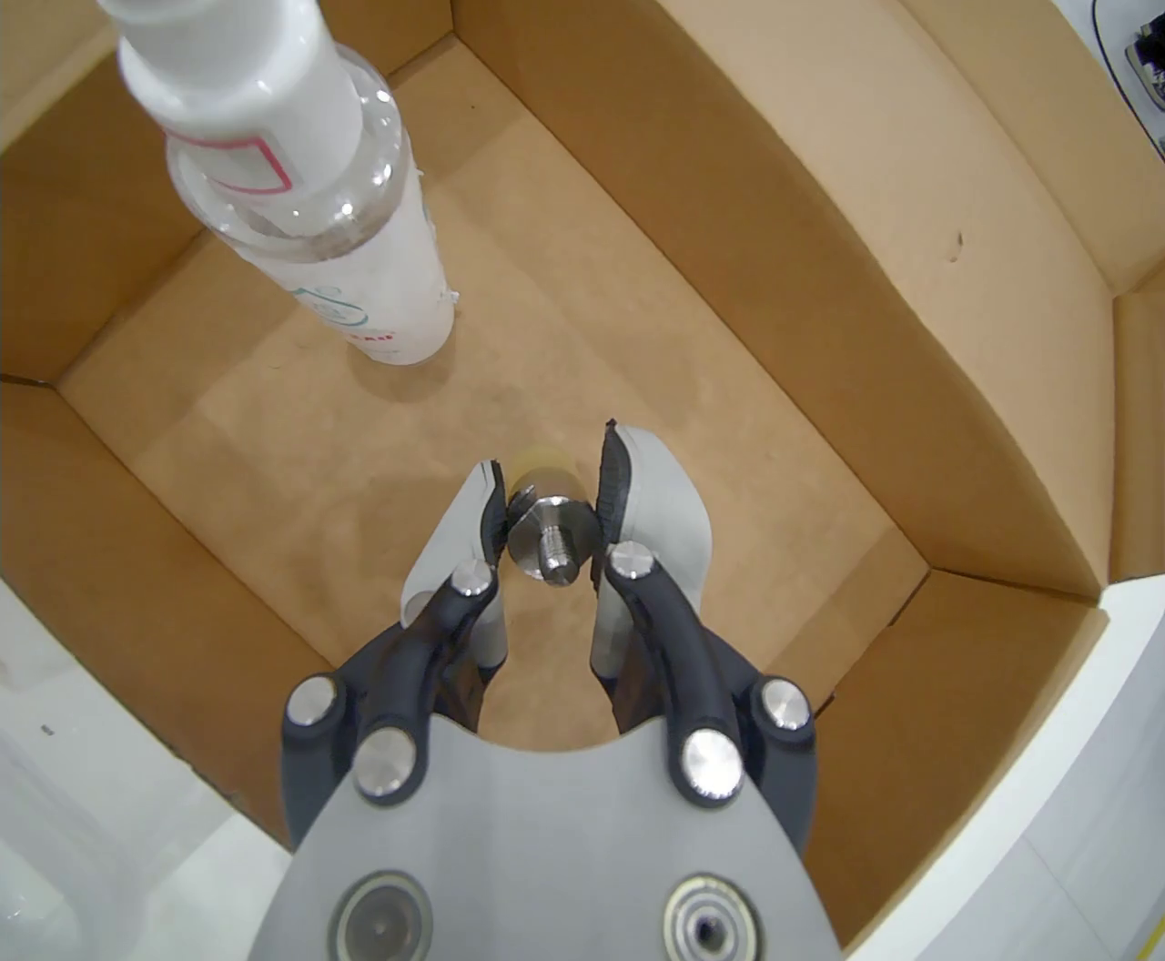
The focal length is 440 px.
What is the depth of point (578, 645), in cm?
16.9
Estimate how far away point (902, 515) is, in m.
0.182
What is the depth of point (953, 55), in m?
0.193
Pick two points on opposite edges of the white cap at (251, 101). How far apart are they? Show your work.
Physical size ~ 2.9 cm
Edge pixels: (139, 101), (360, 101)
Apparent size = 360 - 139 = 221 px
